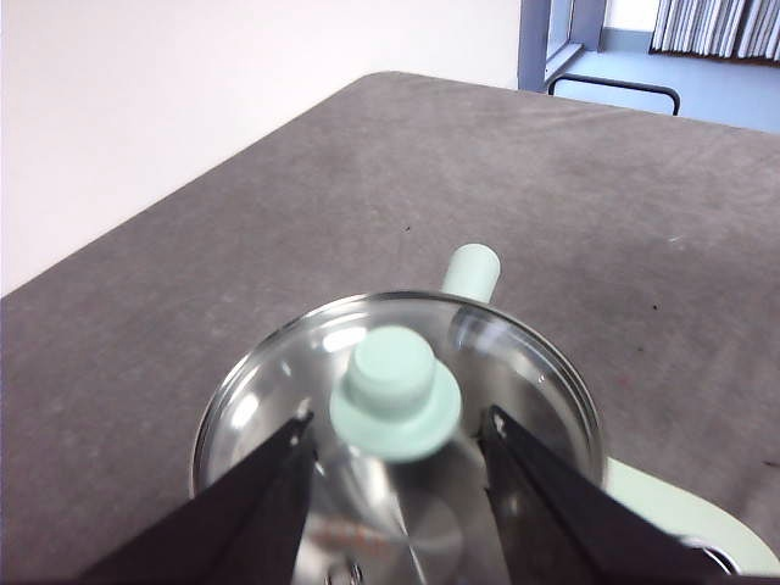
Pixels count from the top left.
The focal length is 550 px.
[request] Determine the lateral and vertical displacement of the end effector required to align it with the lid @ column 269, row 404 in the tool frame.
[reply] 6.0 cm to the left / 6.4 cm down
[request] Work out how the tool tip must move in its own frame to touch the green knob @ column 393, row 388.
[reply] 0.3 cm to the left / 2.5 cm down / 5.9 cm forward
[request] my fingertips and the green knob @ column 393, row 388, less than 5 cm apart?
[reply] no
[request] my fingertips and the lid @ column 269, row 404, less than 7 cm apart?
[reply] no
